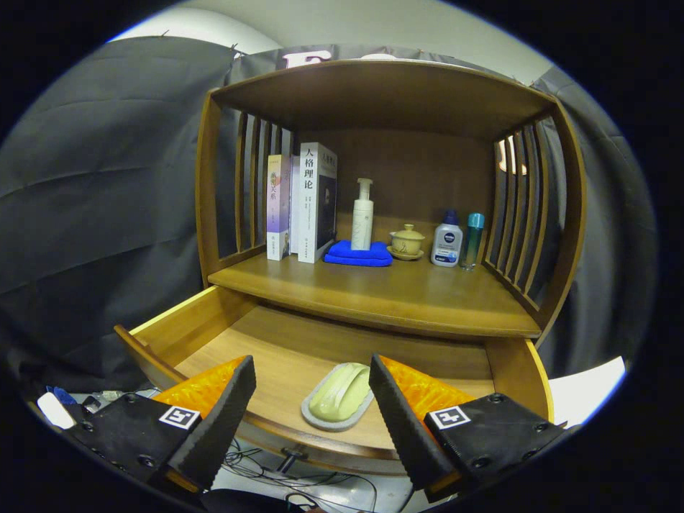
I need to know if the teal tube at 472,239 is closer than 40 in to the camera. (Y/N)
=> Y
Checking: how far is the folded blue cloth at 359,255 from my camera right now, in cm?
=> 47 cm
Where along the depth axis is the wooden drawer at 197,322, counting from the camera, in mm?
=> 313 mm
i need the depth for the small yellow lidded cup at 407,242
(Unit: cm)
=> 50 cm
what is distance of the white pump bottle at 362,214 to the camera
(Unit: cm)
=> 51 cm
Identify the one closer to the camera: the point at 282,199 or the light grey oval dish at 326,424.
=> The light grey oval dish at 326,424
